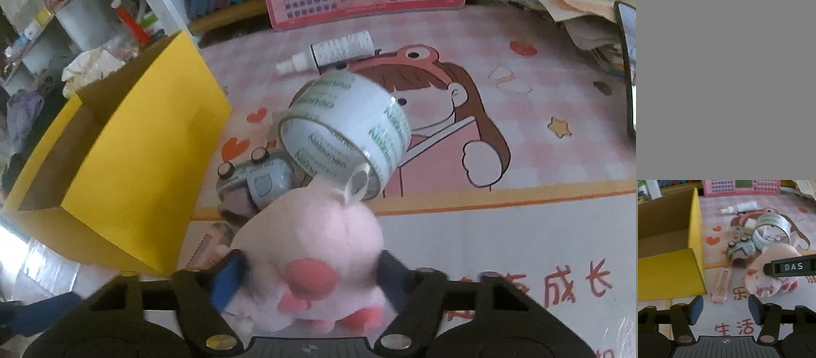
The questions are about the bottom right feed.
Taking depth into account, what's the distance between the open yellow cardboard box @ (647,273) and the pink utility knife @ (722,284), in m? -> Roughly 0.129m in a straight line.
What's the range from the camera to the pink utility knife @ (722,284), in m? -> 0.248m or so.
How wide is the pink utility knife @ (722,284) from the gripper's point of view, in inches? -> Around 0.9in across.
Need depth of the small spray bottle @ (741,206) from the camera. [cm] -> I'd estimate 39.6cm.
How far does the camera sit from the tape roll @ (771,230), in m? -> Roughly 0.363m from the viewpoint.
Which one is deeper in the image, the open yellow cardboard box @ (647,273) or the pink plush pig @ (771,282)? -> The pink plush pig lies farther out.
